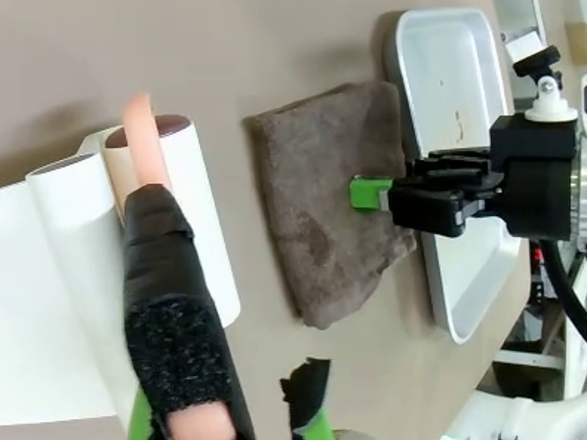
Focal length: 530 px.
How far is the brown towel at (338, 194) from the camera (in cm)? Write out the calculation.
Real size: about 16.2 cm
Edge pixels: (323, 97), (356, 309)
Size in the image = sqrt((356 - 323)^2 + (309 - 97)^2) = 215 px
Depth = focal length * real size / size in the image = 530 * 16.2 / 215 = 39.9 cm
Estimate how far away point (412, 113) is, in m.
0.477
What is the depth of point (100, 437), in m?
0.281
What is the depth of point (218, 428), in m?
0.116
